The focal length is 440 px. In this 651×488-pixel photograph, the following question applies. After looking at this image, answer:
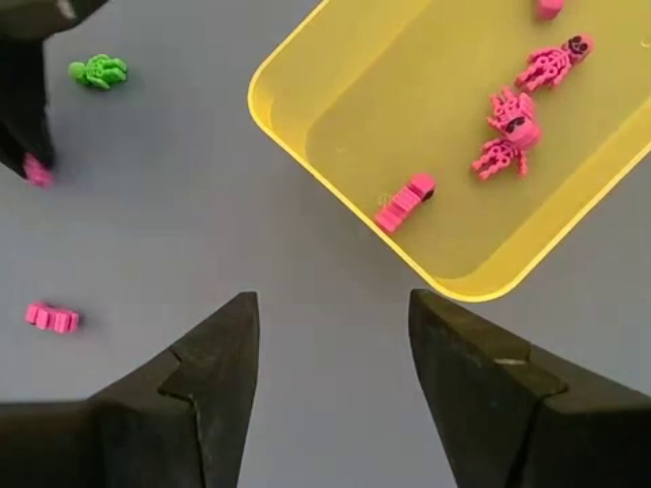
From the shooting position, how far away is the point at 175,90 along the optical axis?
0.840 feet

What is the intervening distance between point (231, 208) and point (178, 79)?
88 millimetres

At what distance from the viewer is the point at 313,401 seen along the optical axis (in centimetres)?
22.0

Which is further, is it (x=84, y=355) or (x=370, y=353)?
(x=84, y=355)

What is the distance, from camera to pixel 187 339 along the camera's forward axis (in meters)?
0.076

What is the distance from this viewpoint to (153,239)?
245 millimetres

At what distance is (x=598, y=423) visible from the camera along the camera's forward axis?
5.2cm

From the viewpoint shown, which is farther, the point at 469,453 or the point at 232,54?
the point at 232,54

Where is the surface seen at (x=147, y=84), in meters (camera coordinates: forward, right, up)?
(0.260, -0.108, 0.097)

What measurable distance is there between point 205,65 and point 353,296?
159 mm

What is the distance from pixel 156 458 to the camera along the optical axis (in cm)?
4.3

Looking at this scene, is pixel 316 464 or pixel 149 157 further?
pixel 149 157

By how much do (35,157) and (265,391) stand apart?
181 mm

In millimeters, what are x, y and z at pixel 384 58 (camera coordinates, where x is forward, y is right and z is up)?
(235, 31, 98)

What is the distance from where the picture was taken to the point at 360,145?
0.231 meters

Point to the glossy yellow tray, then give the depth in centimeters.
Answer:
(307, 84), 20.7 centimeters

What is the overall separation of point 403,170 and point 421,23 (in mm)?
79

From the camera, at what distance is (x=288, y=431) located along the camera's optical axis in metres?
0.220
